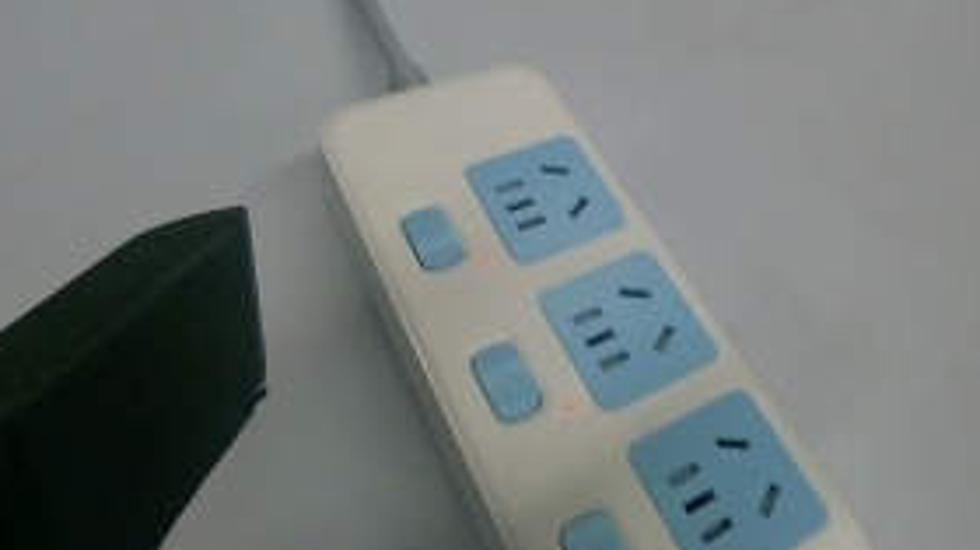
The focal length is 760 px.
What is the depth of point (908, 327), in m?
0.234
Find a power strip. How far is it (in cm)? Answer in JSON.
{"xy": [645, 485], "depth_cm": 16.4}
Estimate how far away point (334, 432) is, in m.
0.188
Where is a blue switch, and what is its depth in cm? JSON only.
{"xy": [593, 544], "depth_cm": 15.6}
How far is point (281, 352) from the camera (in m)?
0.198
